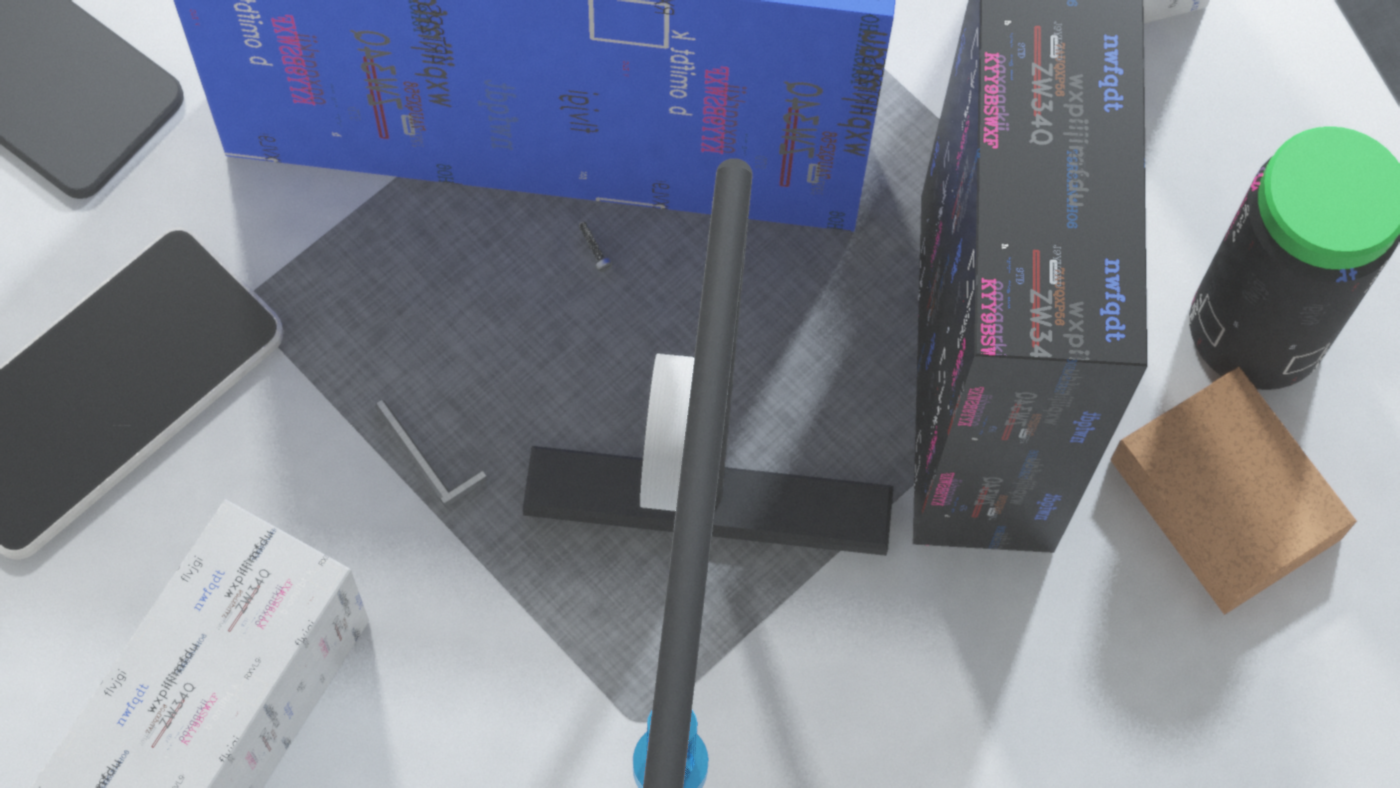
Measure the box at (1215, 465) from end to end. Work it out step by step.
Physical size ≈ 8.7 cm
Edges: (1173, 408), (1292, 570)
Size in pixels = sqrt((1292 - 1173)^2 + (570 - 408)^2) = 201 px
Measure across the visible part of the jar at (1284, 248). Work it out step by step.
Physical size ≈ 6.2 cm
Edges: (1235, 215), (1361, 299)
Size in pixels = sqrt((1361 - 1235)^2 + (299 - 215)^2) = 151 px
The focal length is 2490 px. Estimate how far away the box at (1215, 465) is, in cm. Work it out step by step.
Distance from the camera = focal length * physical size / size in pixels = 2490 * 8.7 / 201 = 107.8 cm
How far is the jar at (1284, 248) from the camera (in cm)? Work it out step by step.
Distance from the camera = focal length * physical size / size in pixels = 2490 * 6.2 / 151 = 102.2 cm
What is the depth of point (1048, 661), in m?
1.075
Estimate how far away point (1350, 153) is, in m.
1.007
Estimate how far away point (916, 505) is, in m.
1.084
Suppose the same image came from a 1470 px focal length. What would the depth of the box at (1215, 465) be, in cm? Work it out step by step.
Distance from the camera = focal length * physical size / size in pixels = 1470 * 8.7 / 201 = 63.6 cm
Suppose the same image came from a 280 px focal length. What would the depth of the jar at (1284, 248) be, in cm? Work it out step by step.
Distance from the camera = focal length * physical size / size in pixels = 280 * 6.2 / 151 = 11.5 cm
